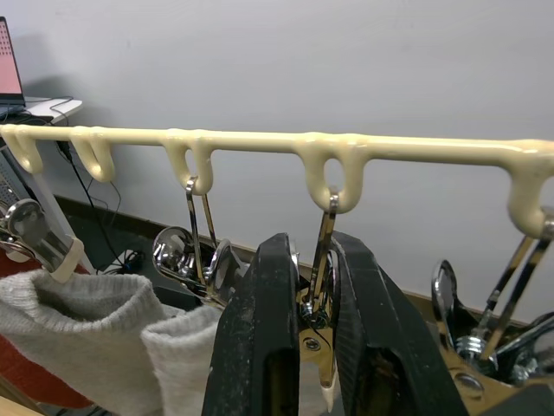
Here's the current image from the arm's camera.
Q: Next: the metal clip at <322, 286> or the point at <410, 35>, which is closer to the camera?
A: metal clip at <322, 286>
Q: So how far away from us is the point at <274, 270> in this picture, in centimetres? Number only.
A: 7.6
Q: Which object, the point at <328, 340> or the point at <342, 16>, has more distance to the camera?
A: point at <342, 16>
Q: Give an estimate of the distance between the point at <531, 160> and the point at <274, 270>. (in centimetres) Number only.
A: 6.0
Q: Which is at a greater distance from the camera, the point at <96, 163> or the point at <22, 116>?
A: point at <22, 116>
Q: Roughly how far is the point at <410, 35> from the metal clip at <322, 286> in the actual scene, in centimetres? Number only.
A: 69.9
